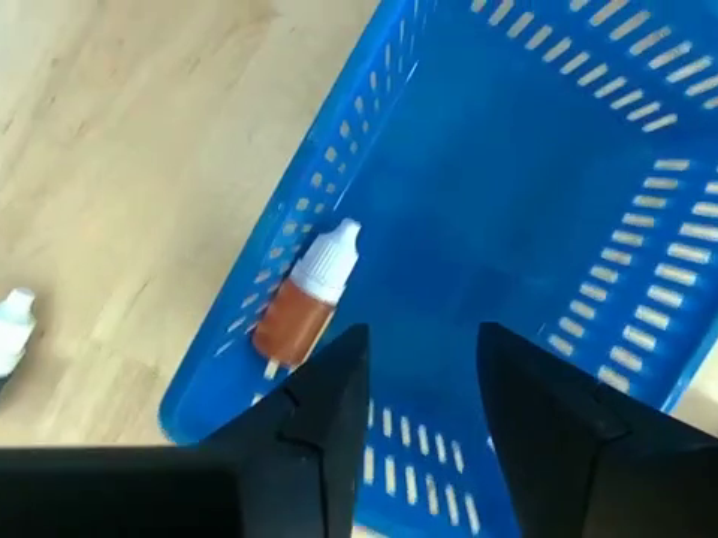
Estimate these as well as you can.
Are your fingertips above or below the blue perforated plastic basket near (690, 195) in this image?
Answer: below
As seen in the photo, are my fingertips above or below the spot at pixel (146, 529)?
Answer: above
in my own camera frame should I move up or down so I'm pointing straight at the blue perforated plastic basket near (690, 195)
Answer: up
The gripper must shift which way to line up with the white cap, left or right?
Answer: left
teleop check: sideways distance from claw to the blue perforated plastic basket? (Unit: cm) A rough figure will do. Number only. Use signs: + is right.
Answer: 8
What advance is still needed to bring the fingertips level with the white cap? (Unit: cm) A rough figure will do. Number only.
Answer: 4
